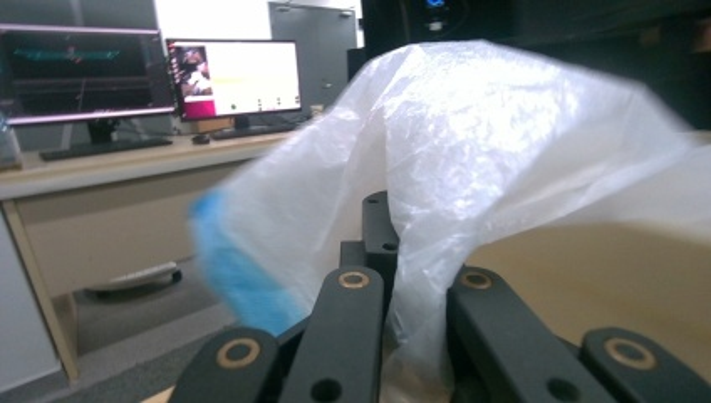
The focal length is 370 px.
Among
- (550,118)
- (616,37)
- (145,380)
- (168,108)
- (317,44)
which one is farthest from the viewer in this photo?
(317,44)

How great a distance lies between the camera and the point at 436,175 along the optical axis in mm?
87

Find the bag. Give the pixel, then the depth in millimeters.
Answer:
(503, 141), 87 millimeters

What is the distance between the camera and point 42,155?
1286 millimetres

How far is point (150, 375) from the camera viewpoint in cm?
124.0

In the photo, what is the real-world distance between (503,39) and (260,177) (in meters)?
1.363

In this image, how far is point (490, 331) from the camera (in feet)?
0.198

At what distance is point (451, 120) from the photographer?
0.307 feet

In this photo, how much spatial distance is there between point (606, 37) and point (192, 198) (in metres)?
1.438

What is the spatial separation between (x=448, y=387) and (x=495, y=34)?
1446 mm

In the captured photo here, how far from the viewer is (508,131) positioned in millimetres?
88

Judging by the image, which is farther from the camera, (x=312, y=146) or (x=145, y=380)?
(x=145, y=380)

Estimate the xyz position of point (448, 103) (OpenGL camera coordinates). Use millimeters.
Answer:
(25, 26, -98)

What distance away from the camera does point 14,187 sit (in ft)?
3.419

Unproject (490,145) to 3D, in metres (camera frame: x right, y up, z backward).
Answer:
(0.032, 0.013, -0.087)

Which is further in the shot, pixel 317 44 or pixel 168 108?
pixel 317 44

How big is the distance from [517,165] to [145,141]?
5.449ft

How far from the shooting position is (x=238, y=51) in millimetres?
1666
